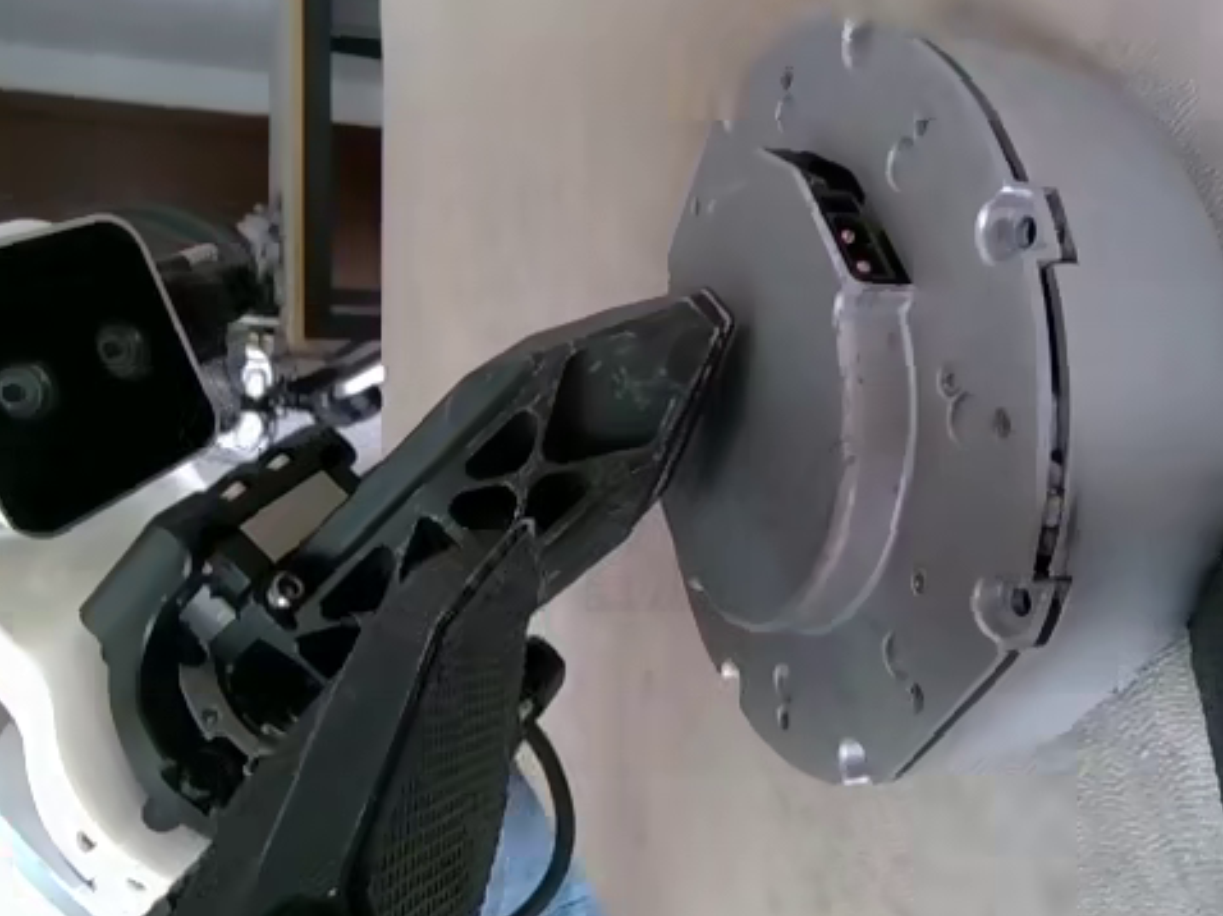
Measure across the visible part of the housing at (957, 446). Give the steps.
True size ≈ 6.7 cm
Opposite edges: (951, 763), (966, 42)
Apparent size = √((966 - 951)² + (763 - 42)²) = 721 px
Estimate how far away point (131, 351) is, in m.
0.160
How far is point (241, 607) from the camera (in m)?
0.138
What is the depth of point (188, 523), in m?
0.143
